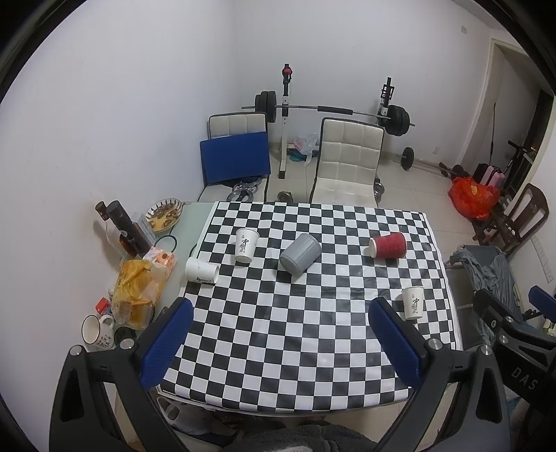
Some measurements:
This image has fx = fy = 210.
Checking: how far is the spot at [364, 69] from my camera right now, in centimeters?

153.7 centimetres

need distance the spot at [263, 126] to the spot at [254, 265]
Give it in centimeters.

100.0 centimetres

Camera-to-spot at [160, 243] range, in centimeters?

69.7 centimetres

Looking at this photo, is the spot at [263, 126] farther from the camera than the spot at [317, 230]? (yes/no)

Yes

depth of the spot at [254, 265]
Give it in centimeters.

64.1 centimetres

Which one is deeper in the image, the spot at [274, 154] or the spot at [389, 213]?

The spot at [274, 154]

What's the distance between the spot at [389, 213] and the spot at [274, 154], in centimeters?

191.5 centimetres

